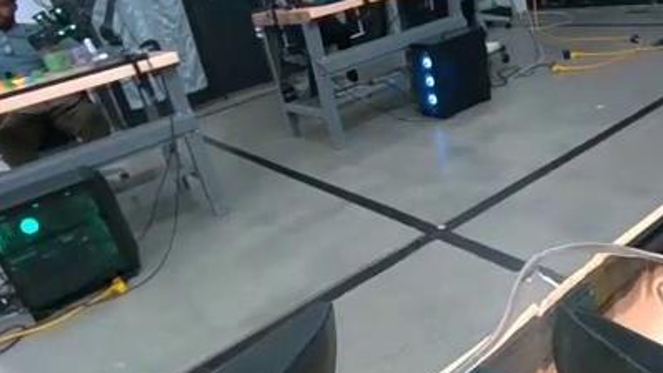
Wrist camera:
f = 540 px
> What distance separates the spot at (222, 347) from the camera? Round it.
Approx. 194 centimeters
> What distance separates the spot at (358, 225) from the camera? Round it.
Approx. 254 centimeters
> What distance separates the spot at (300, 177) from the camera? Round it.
Approx. 332 centimeters
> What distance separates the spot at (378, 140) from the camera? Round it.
Approx. 359 centimeters
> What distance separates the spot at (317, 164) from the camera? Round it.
Approx. 346 centimeters
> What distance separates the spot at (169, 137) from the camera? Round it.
Approx. 290 centimeters
